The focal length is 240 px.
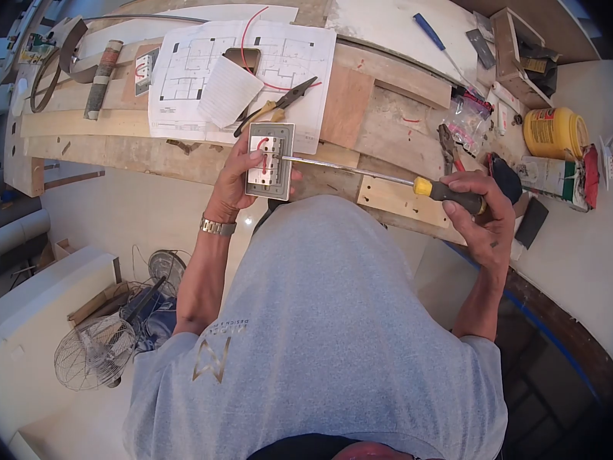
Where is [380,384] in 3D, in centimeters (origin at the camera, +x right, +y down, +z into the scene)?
(6.3, 12.8, 15.8)

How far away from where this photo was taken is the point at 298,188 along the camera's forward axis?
54.0 cm

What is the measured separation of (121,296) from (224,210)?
2231 millimetres

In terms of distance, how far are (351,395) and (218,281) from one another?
1.076 ft

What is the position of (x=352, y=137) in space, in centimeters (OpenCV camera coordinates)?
(9.3, -18.3, 43.6)

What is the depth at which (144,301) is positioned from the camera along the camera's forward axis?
134.0 centimetres

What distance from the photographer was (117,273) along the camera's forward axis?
173.5 cm

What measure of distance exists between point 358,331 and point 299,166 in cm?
40.7

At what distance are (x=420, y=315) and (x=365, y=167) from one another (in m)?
0.37

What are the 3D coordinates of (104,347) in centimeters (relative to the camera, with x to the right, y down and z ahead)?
(-106.7, 63.4, 78.4)

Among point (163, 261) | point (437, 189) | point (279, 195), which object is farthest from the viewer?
point (163, 261)

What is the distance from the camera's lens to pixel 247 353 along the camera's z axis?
0.639 feet

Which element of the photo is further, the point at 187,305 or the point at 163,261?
the point at 163,261

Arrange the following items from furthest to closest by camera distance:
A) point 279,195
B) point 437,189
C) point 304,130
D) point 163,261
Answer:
point 163,261, point 304,130, point 279,195, point 437,189

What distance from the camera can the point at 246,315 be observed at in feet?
0.77

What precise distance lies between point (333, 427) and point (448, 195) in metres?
0.27

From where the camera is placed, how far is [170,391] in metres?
0.17

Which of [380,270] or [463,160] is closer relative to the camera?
[380,270]

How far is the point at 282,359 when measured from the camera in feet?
0.58

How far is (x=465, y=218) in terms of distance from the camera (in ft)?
0.77

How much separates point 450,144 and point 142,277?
7.373ft

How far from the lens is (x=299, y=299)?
233 mm

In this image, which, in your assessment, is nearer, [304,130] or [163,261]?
[304,130]
